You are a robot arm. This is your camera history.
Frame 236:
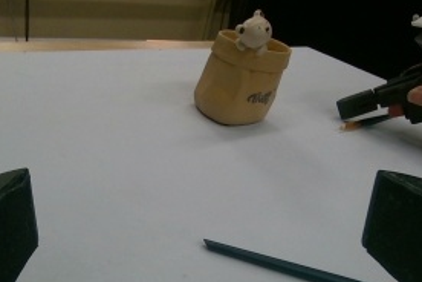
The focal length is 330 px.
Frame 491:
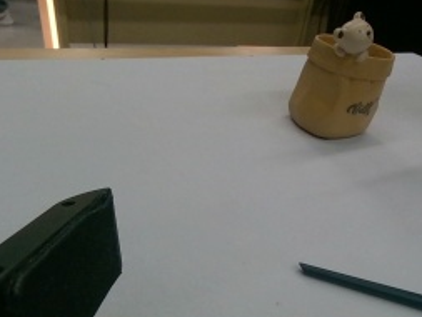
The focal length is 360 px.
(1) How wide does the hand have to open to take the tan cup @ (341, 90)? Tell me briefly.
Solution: The breadth of the tan cup @ (341, 90) is about 7.1 centimeters.
